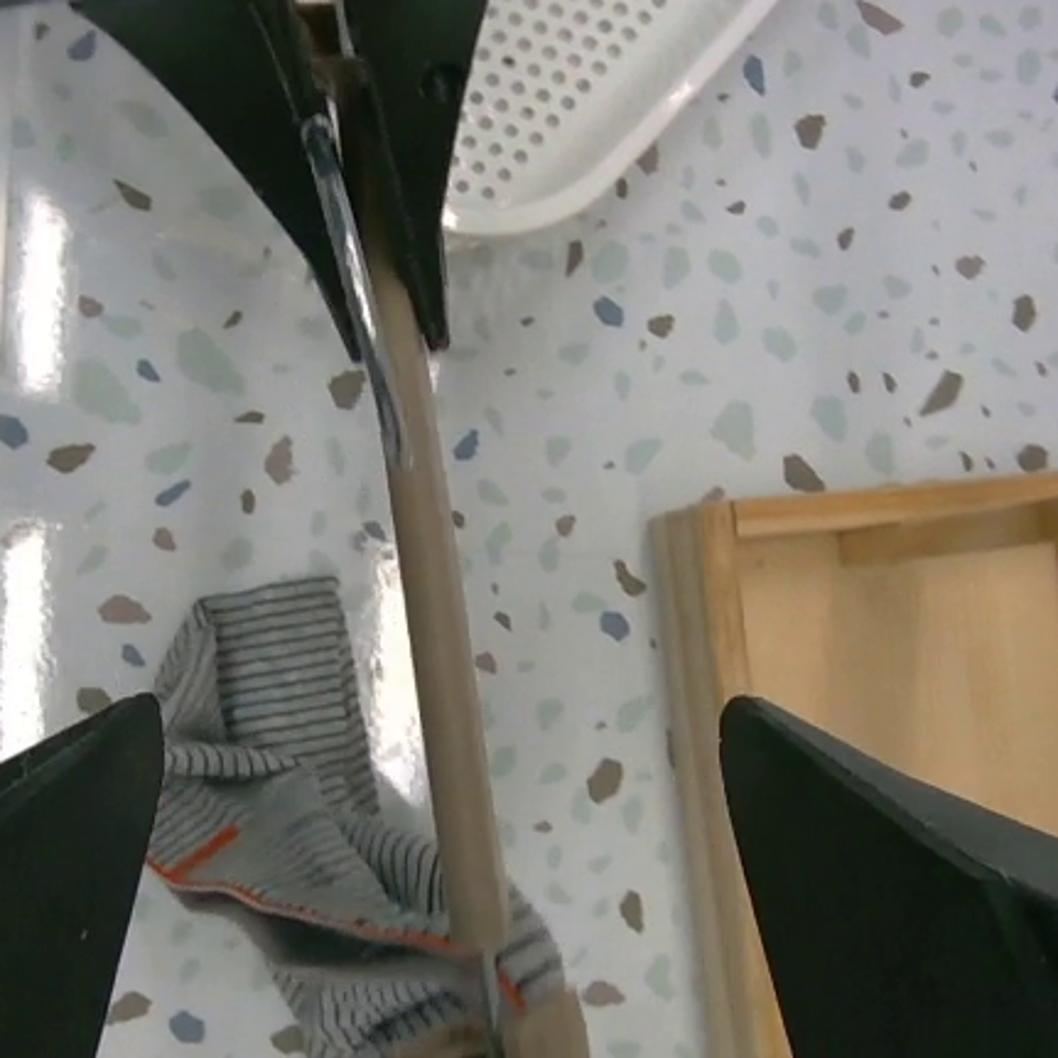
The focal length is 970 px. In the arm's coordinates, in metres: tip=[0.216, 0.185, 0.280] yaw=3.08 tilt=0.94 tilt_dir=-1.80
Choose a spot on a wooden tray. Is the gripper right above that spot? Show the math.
Wooden tray: at (978, 627)
Going straight down, the gripper lands at: (407, 708)
Offset right in the image ≈ 0.333 m
Offset up in the image ≈ 0.021 m
Image right, in the arm's axes = (cos(yaw), sin(yaw)) = (cos(3.08), sin(3.08)) = (-0.998, 0.062)
Image up, in the arm's axes = (-sin(yaw), cos(yaw)) = (-0.062, -0.998)
Move = offset right · image right + offset up · image up = 0.333 · (-0.998, 0.062) + 0.021 · (-0.062, -0.998) = (-0.334, 0.000) m
Target = tip + move = (0.216, 0.185) + (-0.334, 0.000) = (-0.118, 0.185) m
Length of the move = √((-0.334)² + 0.000²) = 0.334 m
Lined up (within 0.02 m)? 0.334 ≥ 0.02, so no
